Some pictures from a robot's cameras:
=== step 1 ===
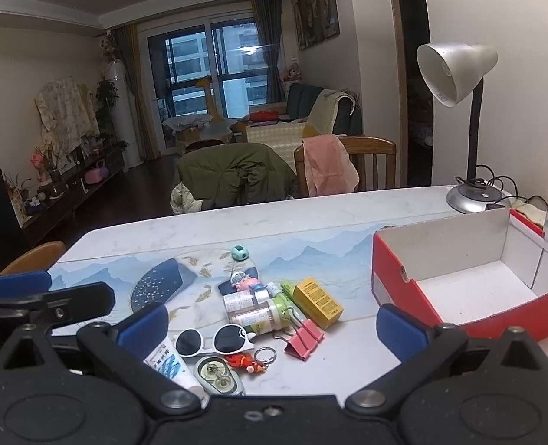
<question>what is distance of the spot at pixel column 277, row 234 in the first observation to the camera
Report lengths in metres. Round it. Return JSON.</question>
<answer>{"value_m": 0.71}</answer>
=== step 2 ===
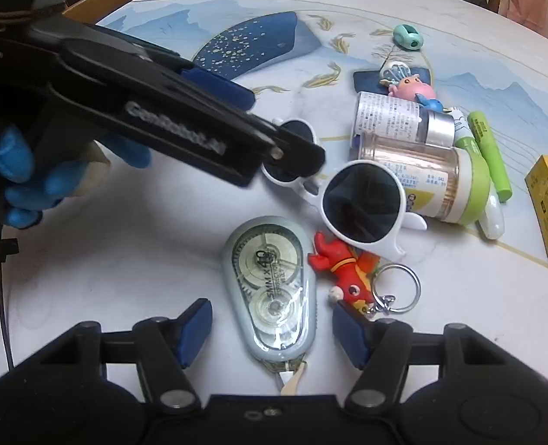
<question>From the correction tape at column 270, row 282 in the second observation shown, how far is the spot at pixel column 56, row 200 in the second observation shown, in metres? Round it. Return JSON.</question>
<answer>{"value_m": 0.12}</answer>
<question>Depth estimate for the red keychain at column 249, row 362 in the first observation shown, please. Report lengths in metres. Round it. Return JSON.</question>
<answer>{"value_m": 0.38}</answer>
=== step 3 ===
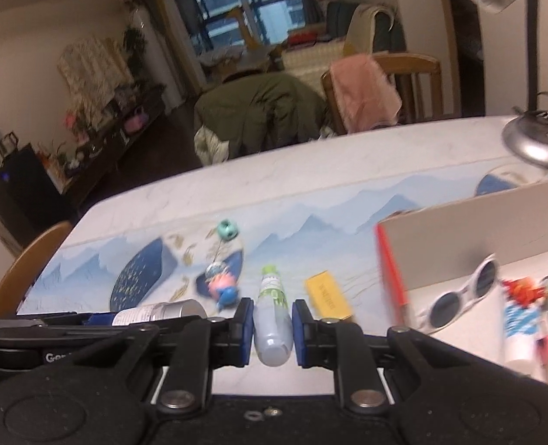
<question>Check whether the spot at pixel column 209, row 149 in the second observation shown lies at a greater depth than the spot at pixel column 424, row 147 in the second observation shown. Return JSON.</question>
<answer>{"value": false}</answer>
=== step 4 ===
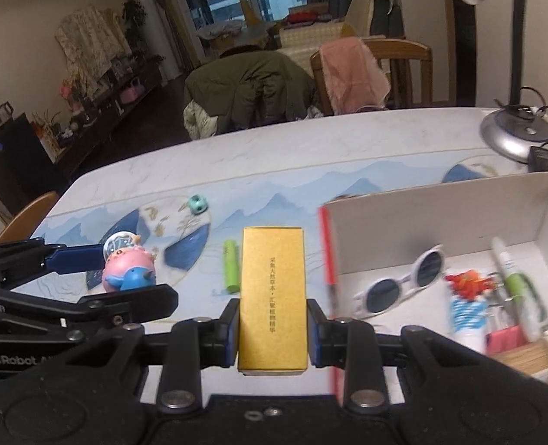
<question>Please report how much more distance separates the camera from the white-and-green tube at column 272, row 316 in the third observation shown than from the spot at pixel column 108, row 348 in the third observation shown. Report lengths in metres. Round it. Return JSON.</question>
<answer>{"value_m": 0.05}</answer>
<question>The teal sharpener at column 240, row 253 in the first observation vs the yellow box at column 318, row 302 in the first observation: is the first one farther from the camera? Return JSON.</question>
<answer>{"value": true}</answer>
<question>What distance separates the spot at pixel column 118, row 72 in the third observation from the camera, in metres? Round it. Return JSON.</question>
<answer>{"value_m": 3.59}</answer>
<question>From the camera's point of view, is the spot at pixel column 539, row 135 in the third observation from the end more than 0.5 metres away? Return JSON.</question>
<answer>{"value": false}</answer>
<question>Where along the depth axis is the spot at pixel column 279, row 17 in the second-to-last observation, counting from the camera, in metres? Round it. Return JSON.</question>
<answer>{"value_m": 4.09}</answer>
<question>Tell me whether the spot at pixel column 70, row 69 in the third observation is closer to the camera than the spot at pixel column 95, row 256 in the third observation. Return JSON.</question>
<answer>{"value": false}</answer>
